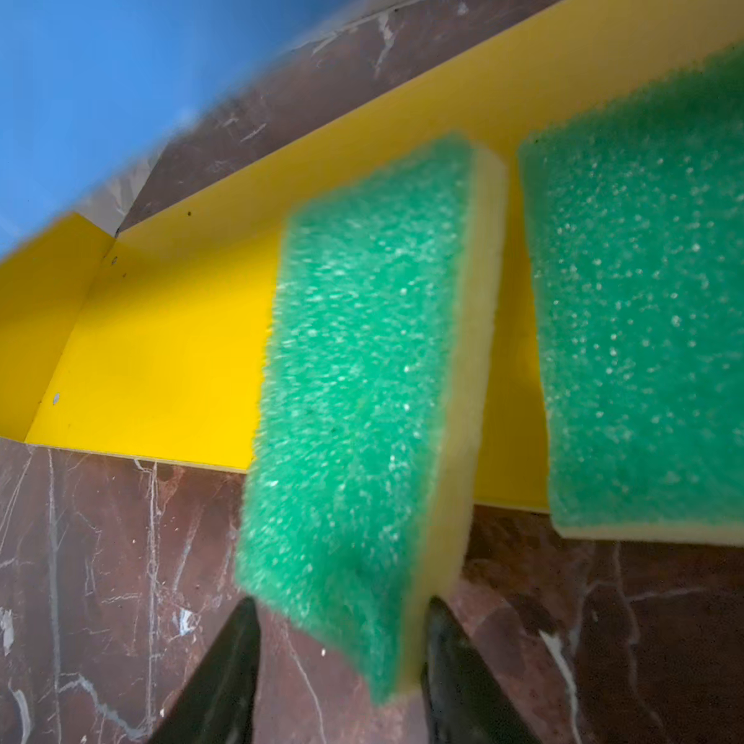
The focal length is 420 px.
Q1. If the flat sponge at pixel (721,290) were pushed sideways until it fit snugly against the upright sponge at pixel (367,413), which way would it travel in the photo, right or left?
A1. left

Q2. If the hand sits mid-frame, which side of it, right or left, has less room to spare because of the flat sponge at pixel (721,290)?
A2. right

